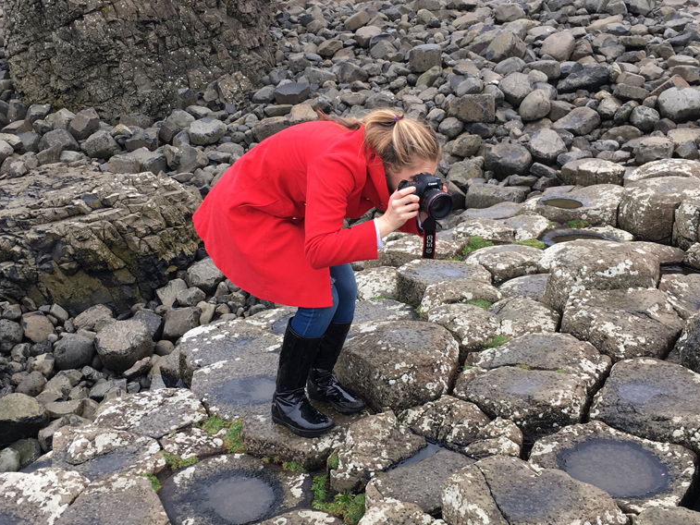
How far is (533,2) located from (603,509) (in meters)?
12.4

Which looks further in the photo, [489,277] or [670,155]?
[670,155]

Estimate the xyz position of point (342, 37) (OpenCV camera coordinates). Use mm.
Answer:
(-148, -4489, 12491)

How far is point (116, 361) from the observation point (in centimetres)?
539

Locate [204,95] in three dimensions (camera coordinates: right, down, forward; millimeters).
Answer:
(-2388, -2745, 10282)

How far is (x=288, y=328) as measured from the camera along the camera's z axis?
2.95 metres

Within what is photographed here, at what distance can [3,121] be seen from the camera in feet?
30.6

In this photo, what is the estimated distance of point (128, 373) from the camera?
5310mm

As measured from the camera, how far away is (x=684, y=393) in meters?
2.95

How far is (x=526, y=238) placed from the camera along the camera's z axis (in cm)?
528

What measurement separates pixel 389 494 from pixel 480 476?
0.44 m

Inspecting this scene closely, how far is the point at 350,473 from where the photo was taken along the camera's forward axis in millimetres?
2783

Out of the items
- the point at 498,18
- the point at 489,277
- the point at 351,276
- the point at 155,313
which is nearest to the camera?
the point at 351,276

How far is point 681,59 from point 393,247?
6900 millimetres

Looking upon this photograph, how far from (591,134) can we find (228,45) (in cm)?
603

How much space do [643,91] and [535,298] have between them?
19.9 feet

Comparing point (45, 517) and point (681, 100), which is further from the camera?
point (681, 100)

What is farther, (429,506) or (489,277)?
(489,277)

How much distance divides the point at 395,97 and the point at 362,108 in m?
0.63

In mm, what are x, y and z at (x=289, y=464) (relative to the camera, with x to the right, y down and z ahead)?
(-290, 975, 3021)

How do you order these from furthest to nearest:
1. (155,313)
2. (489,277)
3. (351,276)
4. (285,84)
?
1. (285,84)
2. (155,313)
3. (489,277)
4. (351,276)

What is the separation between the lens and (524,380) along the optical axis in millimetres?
3163

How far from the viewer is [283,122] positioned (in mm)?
9335
